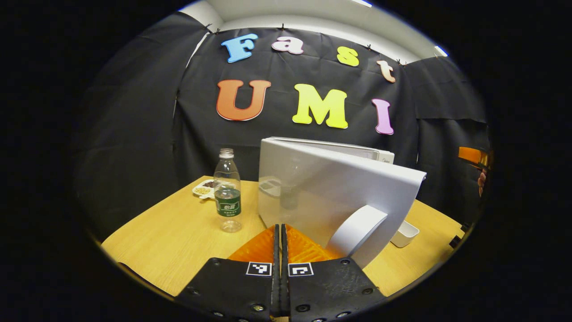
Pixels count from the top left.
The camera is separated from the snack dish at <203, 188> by 19.3 inches.
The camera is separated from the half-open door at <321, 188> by 6.2 inches.
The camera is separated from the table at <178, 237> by 8.7 inches.
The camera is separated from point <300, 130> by 30.0 inches.
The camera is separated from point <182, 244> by 8.0 inches.
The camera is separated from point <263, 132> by 28.8 inches.
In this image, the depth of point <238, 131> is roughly 27.9 inches.
